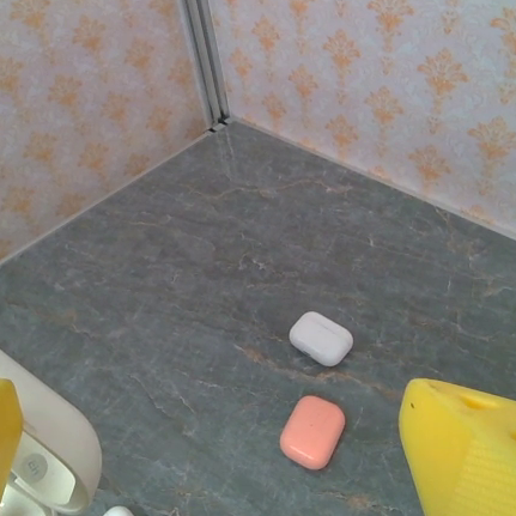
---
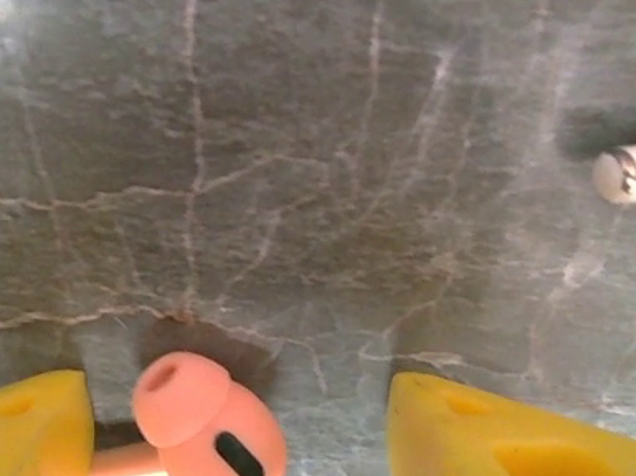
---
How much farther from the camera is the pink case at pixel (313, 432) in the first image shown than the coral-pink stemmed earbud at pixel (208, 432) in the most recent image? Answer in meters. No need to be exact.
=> 0.32 m
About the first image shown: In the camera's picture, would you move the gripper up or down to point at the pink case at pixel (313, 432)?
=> Down
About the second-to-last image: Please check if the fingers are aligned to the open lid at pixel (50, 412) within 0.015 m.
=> No
